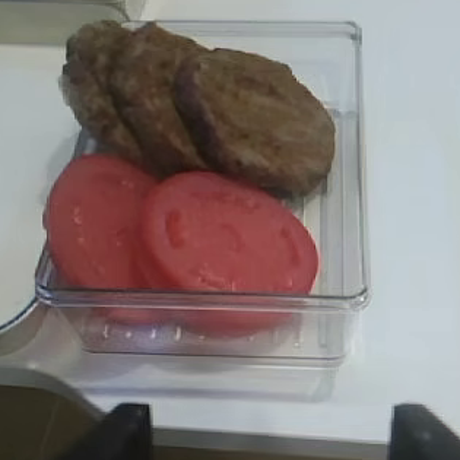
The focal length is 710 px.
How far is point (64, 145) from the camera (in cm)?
40.2
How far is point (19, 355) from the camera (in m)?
0.316
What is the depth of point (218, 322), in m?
0.293
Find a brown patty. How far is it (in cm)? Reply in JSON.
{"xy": [260, 127], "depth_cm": 35.3}
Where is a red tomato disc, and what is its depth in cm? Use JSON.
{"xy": [98, 193], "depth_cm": 31.4}
